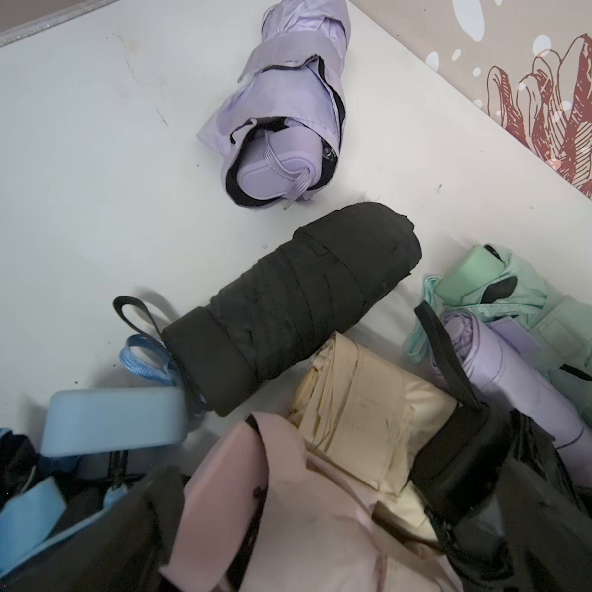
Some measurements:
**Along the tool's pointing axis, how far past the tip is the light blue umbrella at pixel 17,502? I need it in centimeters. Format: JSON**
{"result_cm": 0.7}

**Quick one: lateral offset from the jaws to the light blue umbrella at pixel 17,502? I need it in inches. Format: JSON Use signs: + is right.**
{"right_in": -4.3}

